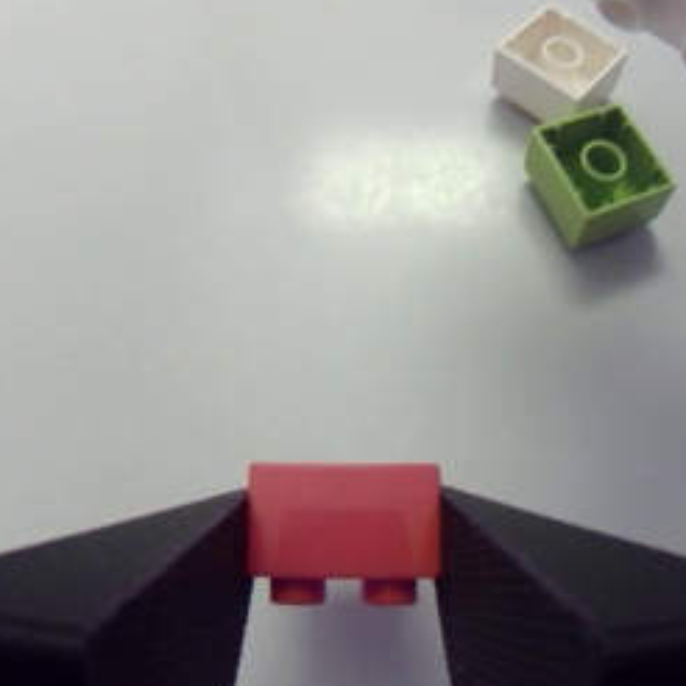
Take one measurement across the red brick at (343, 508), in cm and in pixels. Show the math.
Physical size ≈ 2.0 cm
Edge pixels: (343, 464), (343, 578)
Apparent size = 578 - 464 = 114 px
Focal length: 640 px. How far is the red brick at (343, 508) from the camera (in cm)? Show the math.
Distance = focal length · physical size / apparent size = 640 · 2.0 / 114 = 11.2 cm
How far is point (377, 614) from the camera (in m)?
0.148
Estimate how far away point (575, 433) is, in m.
0.157
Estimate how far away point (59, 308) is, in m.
0.187
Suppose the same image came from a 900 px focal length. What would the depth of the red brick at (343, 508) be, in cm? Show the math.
Distance = focal length · physical size / apparent size = 900 · 2.0 / 114 = 15.8 cm
